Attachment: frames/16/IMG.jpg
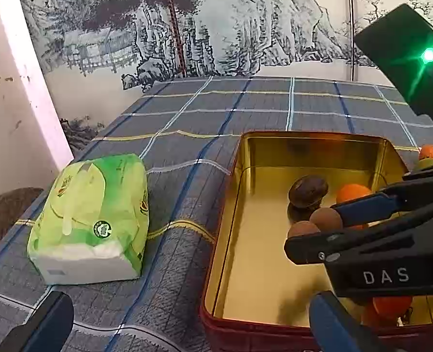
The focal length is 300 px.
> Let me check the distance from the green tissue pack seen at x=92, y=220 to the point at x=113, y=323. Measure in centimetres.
8.8 cm
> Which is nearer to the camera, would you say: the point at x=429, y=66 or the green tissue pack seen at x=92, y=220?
the point at x=429, y=66
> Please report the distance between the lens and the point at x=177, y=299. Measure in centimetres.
19.6 cm
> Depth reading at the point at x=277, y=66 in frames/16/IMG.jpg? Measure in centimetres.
80.8 cm
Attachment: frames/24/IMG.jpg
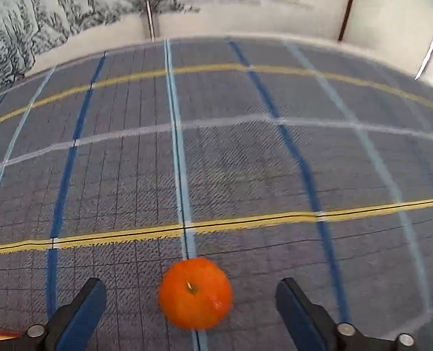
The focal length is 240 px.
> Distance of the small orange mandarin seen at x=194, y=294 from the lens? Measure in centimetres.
10.9 cm
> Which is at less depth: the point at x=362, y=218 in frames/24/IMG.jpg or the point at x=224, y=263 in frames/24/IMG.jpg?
the point at x=224, y=263 in frames/24/IMG.jpg
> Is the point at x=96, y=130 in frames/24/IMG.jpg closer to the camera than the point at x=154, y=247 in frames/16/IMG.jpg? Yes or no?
yes
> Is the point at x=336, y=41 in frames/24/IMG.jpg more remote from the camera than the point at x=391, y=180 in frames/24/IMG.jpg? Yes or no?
yes
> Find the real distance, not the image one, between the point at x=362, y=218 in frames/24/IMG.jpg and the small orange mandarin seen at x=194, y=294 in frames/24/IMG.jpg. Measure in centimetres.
15.6 cm
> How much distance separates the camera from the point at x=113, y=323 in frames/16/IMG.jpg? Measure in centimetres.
19.5 cm
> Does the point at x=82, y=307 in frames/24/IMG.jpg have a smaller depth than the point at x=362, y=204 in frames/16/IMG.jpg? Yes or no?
yes
